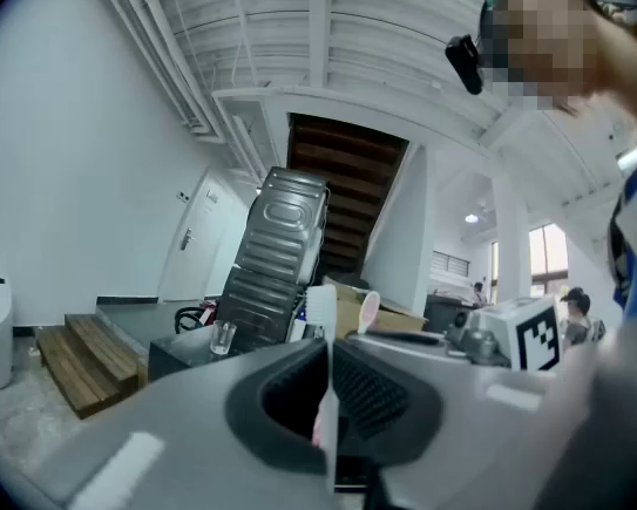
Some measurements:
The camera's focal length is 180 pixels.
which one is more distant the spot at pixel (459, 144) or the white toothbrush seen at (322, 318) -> the spot at pixel (459, 144)
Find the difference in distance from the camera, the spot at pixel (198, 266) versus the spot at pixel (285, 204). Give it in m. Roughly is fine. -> ~1.4 meters
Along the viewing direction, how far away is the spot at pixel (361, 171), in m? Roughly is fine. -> ~1.8 meters
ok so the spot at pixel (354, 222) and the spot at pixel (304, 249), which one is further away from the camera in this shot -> the spot at pixel (354, 222)
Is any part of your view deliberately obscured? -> Yes, a patch near the top right corner is pixelated.
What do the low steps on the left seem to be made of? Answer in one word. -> Wood
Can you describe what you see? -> I see a gripper holding a white toothbrush in a white-walled room with a door, wooden steps, a dark staircase overhead and people in the background on the right.
